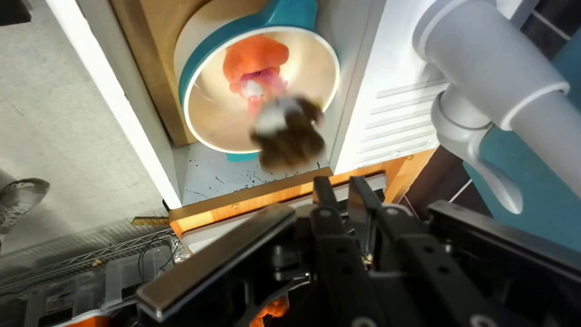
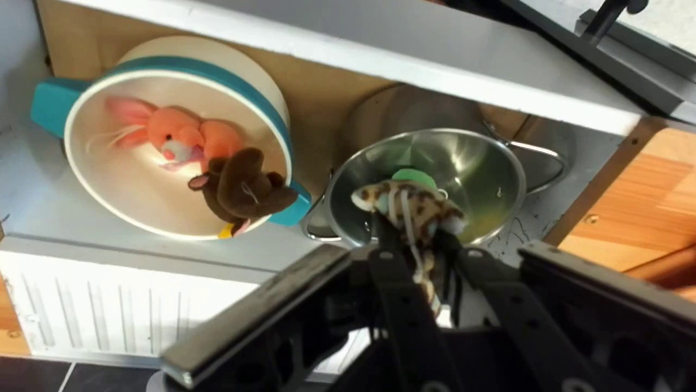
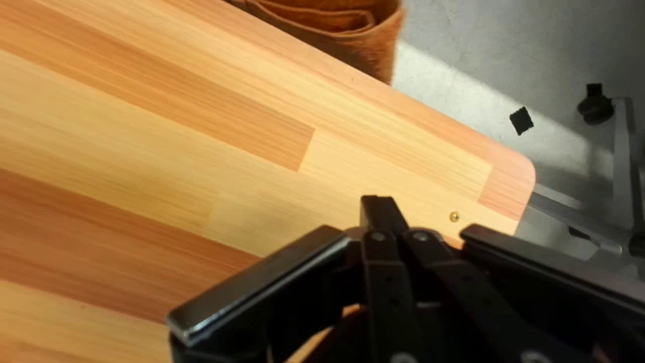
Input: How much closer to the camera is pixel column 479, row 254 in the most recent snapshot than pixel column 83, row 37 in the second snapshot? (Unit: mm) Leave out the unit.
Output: 118
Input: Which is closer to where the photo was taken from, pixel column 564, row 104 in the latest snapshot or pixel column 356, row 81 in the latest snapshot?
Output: pixel column 356, row 81 in the latest snapshot
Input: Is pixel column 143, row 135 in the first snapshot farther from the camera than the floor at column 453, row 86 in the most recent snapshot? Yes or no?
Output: No
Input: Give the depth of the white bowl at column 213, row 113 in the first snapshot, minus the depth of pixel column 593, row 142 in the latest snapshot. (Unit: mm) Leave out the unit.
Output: -752
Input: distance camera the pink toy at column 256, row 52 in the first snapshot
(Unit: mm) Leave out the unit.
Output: 256
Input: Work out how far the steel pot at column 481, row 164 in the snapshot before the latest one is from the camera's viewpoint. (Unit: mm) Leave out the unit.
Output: 257
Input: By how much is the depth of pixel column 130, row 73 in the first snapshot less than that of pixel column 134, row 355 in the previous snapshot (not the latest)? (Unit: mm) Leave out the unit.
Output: 82
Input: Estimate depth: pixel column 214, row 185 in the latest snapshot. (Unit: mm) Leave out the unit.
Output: 232
